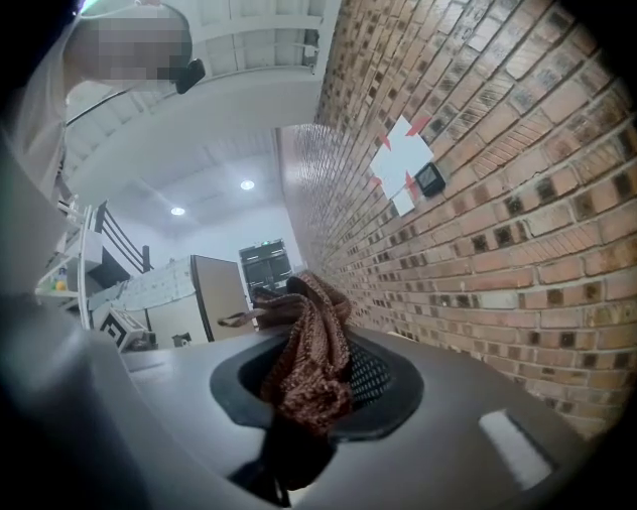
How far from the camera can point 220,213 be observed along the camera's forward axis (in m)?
5.82

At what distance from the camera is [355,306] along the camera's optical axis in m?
1.54

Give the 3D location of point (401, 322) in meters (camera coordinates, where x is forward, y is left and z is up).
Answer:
(0.805, -0.495, -0.404)

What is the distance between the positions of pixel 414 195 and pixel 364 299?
3.225ft

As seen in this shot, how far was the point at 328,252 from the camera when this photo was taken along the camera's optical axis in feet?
6.56

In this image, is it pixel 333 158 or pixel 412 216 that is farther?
pixel 333 158

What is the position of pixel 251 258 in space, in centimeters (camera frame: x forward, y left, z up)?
(598.2, 276.5, -15.5)

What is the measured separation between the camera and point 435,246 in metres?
0.48

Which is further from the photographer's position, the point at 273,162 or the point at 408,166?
the point at 273,162

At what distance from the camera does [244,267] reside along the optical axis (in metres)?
5.92

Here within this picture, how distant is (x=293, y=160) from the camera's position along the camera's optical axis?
7.814 feet

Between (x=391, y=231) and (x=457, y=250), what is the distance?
13.33 inches

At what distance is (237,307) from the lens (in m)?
1.94

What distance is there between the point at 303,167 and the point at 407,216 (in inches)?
69.35

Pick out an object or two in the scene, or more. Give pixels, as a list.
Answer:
- red-brown knitted cloth (305,360)

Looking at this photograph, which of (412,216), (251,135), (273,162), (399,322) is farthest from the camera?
(273,162)

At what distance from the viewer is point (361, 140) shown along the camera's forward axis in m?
0.67

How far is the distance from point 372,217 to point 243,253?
6.15m
